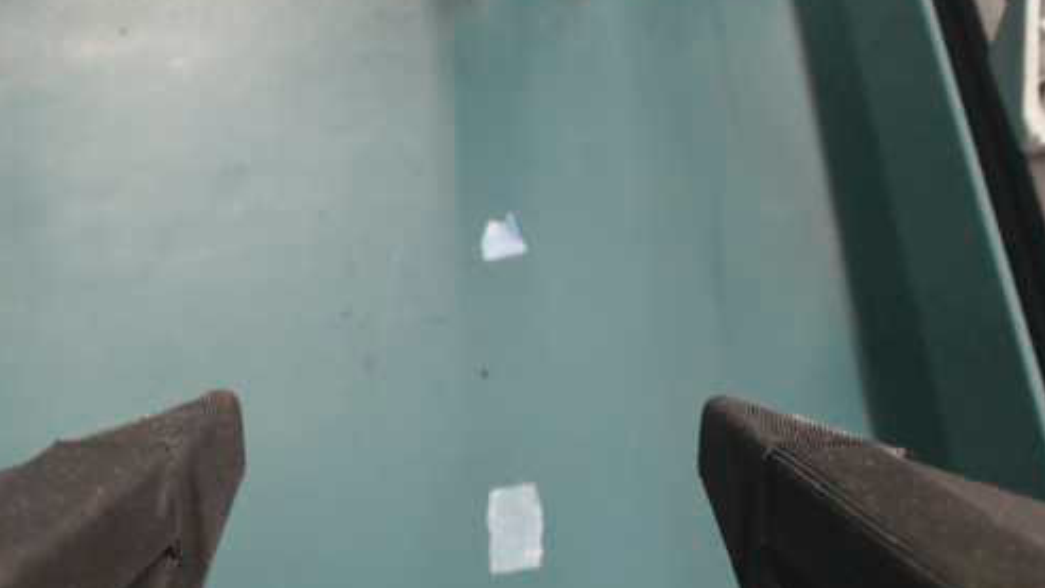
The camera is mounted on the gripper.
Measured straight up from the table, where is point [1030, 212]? 3.3 cm
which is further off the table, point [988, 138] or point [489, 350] Point [988, 138]
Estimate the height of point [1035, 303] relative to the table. 2.5 cm
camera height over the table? 23.1 cm
